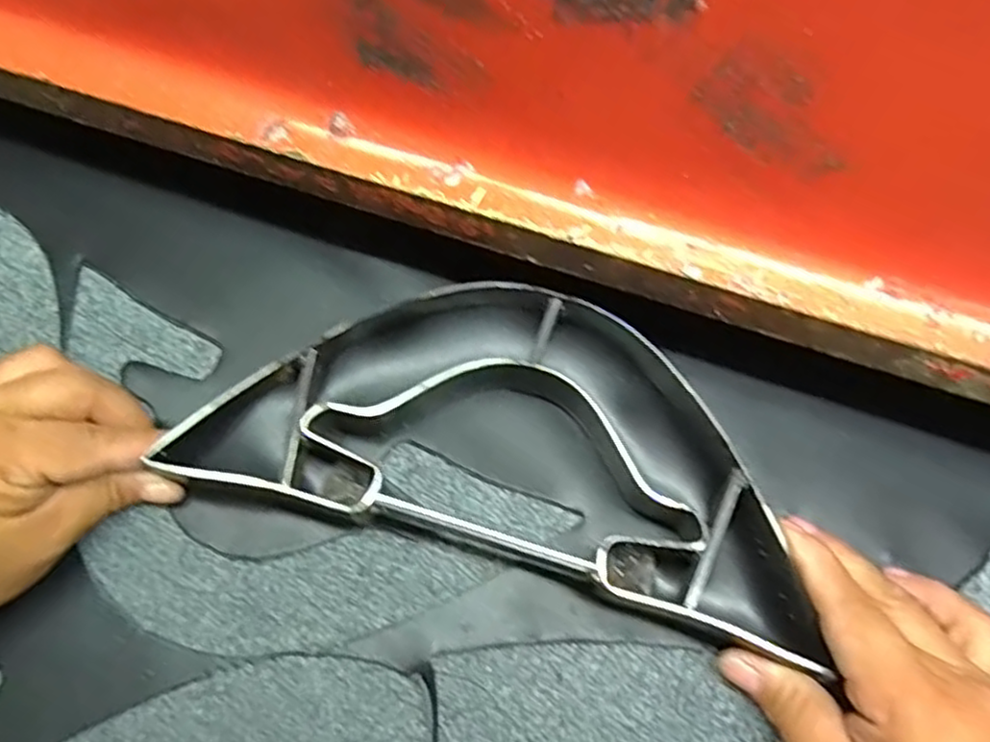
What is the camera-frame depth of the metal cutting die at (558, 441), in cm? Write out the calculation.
Edge pixels: (144, 457), (836, 675)
Physical span across the line of sight ≈ 31.4 cm
Span in the image = √((836 - 144)² + (675 - 457)²) = 726 px
Focal length ≈ 710 px
Depth = focal length · physical span / span in the image = 710 · 31.4 / 726 = 30.7 cm
